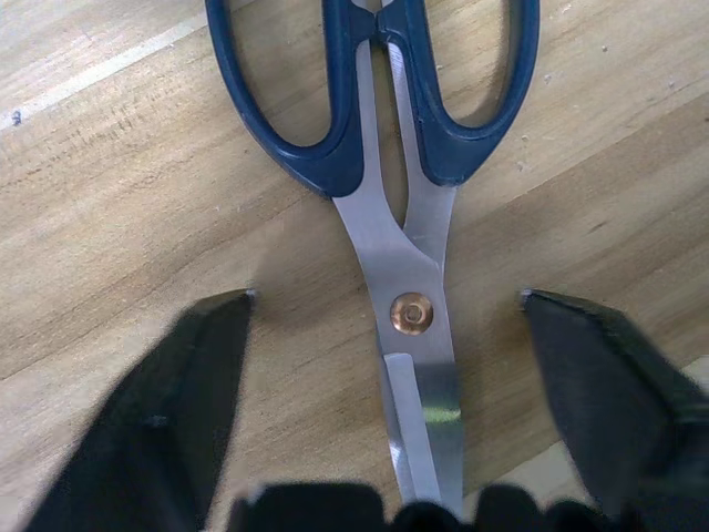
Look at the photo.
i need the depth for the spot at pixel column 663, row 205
11.1 centimetres
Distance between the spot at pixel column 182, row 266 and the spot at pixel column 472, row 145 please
7.6 centimetres
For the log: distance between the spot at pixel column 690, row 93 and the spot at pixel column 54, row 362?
17.6 centimetres
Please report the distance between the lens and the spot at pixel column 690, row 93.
11.2 centimetres
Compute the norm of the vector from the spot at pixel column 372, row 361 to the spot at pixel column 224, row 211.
5.2 centimetres
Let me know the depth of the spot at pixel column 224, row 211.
10.8 centimetres
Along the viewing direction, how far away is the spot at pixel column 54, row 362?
10.8 centimetres
